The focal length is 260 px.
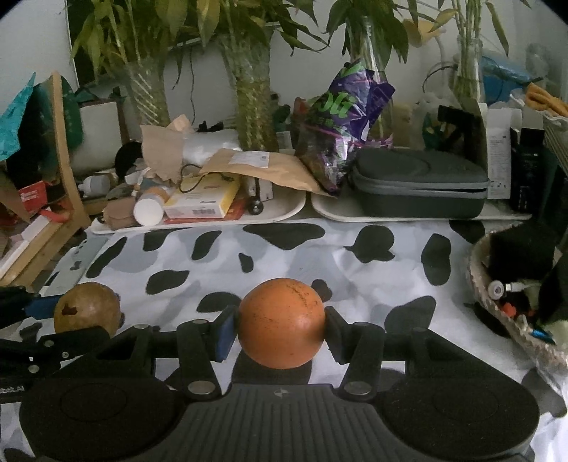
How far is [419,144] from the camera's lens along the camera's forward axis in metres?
0.45

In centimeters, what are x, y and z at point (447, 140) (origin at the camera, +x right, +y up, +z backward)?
(30.8, 19.8, -39.5)

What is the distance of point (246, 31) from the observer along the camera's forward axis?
1.005 ft

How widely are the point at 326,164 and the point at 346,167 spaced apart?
0.03m

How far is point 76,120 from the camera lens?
0.65 m

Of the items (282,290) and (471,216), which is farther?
(471,216)

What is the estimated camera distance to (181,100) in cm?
90.5

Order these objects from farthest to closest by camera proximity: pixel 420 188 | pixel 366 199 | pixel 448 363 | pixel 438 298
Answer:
pixel 366 199
pixel 420 188
pixel 438 298
pixel 448 363

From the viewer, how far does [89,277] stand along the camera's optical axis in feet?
1.05

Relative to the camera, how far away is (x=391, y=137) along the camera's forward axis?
447 millimetres

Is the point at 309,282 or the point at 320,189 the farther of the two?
the point at 320,189

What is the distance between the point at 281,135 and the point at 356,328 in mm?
711

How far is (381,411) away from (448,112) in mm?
486

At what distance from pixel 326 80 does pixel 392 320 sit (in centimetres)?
85.2

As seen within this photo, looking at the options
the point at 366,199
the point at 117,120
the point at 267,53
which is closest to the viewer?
the point at 366,199

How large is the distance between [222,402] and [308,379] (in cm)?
17.4

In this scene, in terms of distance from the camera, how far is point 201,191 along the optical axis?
423 mm

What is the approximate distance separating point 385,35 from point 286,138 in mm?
418

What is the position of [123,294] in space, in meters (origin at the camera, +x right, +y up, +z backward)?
(-0.206, -0.061, -0.299)

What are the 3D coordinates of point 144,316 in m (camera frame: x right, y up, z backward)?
(-0.158, -0.080, -0.271)

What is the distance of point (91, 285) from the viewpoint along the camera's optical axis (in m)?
0.16

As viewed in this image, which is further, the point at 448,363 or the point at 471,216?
the point at 471,216

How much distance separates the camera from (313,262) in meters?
0.30
